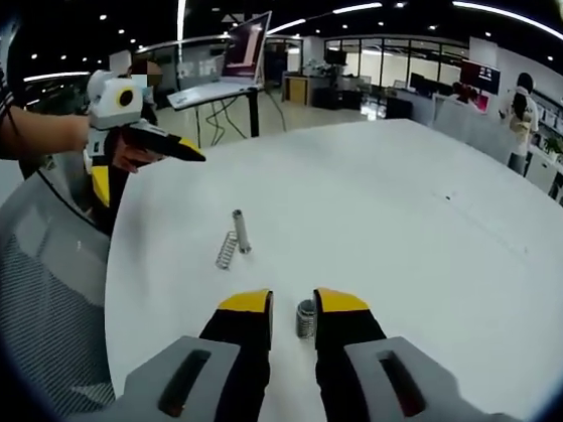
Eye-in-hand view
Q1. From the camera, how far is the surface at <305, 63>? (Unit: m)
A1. I'd estimate 4.817 m.

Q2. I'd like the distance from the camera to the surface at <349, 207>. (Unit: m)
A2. Looks like 0.322 m.

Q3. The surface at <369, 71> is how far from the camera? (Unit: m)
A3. Looks like 4.568 m.

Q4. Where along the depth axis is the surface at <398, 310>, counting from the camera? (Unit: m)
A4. About 0.179 m.

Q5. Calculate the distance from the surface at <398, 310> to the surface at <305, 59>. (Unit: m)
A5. Somewhere around 6.496 m.

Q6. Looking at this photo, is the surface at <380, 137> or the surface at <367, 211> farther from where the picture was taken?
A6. The surface at <380, 137> is the farther one.

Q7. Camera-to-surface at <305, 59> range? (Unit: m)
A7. Approximately 4.940 m.

